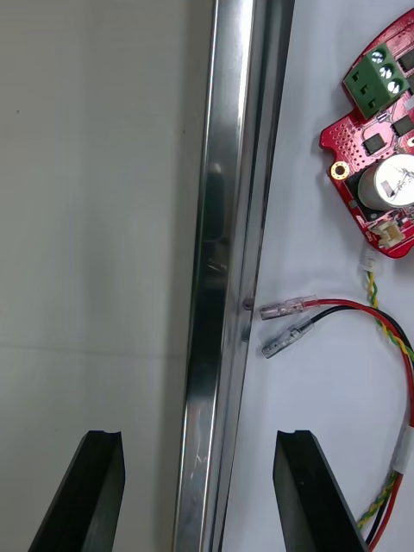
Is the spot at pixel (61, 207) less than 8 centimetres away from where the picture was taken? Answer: No.
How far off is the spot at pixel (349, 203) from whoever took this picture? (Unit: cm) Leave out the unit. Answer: 11.5
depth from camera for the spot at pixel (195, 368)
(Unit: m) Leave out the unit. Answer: 0.109
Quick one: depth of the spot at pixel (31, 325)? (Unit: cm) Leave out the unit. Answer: 13.8
